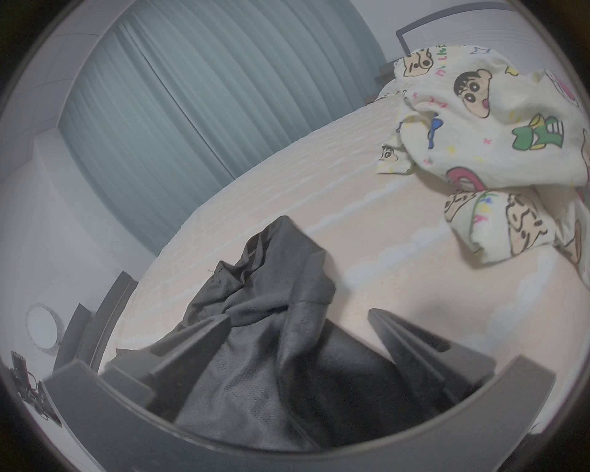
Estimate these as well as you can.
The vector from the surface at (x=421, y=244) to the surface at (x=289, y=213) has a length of 6.7in.
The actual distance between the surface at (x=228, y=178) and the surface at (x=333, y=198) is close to 54.1in.
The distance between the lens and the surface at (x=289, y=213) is 9.0in.
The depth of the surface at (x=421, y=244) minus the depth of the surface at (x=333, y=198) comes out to -4.0in.
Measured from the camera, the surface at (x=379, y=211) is 5.5in away.
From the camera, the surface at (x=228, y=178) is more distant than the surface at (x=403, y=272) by 48.2in.
